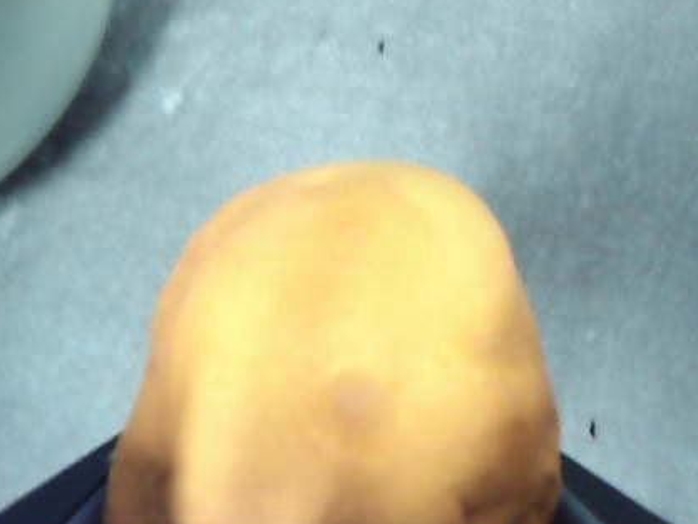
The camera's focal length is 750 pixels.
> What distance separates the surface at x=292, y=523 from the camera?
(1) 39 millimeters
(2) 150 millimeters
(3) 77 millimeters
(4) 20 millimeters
(3)
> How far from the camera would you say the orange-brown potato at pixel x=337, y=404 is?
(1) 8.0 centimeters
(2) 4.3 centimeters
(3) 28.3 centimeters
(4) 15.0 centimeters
(1)
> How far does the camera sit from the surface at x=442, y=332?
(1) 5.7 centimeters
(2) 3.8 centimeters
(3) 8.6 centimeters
(3)
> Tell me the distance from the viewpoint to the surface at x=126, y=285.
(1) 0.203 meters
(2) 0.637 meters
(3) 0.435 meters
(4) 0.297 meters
(4)
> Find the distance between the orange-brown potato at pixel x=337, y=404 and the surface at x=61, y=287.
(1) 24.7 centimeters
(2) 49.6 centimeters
(1)
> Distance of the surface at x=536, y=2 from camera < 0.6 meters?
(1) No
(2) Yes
(2)
